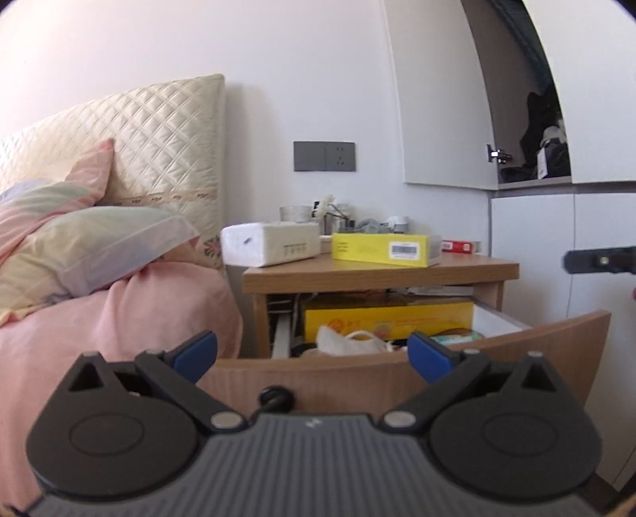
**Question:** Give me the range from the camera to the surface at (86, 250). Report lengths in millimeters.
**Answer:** It's roughly 283 mm from the lens.

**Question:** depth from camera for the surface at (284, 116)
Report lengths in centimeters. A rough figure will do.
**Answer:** About 73 cm from the camera.

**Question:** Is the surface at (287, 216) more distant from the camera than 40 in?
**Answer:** No.

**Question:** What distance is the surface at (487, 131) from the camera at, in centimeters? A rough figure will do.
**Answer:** 77 cm or so.

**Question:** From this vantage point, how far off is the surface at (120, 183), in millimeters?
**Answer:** It's roughly 571 mm from the lens.

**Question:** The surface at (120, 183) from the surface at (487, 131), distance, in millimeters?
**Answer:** Around 1076 mm, point to point.

